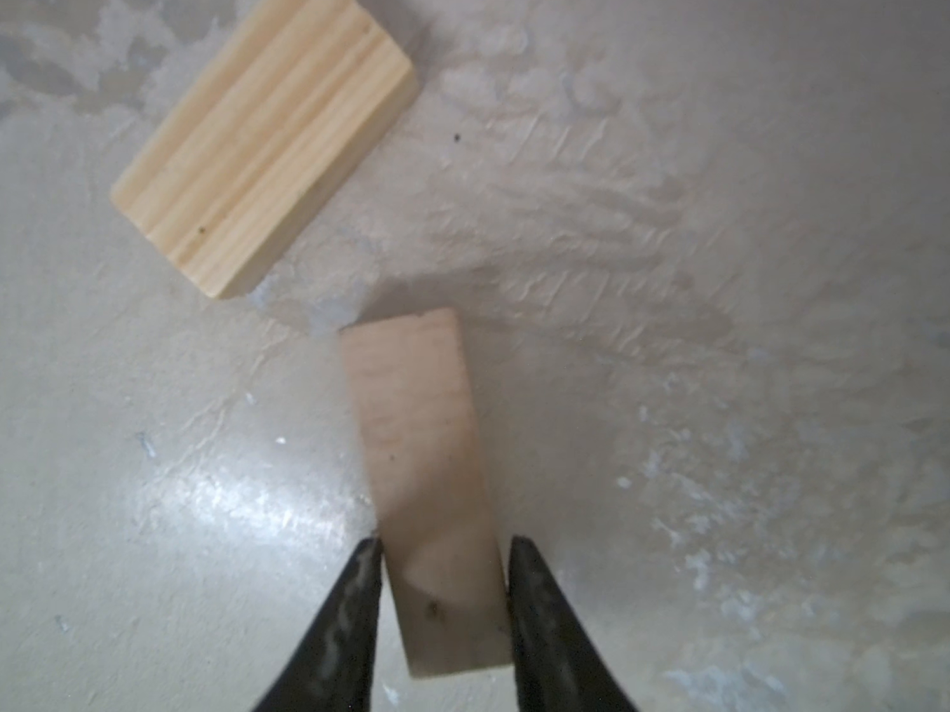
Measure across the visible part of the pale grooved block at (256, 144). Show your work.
Physical span ≈ 5.9 cm
Edges: (165, 254), (367, 12)
Span in pixels = √((367 - 165)² + (254 - 12)²) = 315 px
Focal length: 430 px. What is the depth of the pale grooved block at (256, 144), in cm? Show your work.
Depth = focal length · physical span / span in pixels = 430 · 5.9 / 315 = 8.1 cm
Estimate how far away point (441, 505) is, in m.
0.091
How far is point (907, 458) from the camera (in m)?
0.101
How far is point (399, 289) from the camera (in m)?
0.100
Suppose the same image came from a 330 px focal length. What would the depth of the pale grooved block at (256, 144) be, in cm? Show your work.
Depth = focal length · physical span / span in pixels = 330 · 5.9 / 315 = 6.2 cm
